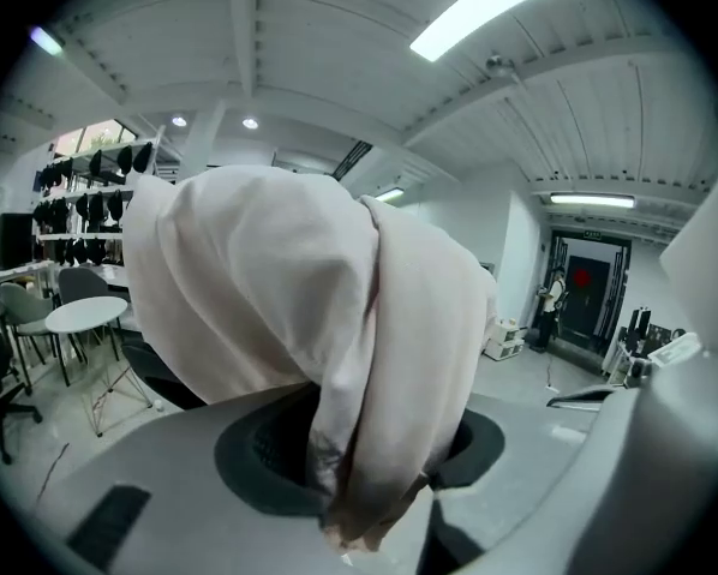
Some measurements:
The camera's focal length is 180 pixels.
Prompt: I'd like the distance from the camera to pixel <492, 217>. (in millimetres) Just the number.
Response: 2148

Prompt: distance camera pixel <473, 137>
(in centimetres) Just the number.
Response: 169.6

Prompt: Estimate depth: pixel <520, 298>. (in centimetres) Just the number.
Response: 258.6

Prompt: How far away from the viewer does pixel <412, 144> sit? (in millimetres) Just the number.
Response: 2018

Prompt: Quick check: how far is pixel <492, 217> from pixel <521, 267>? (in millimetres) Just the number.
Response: 1035

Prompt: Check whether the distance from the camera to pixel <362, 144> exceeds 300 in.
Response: no

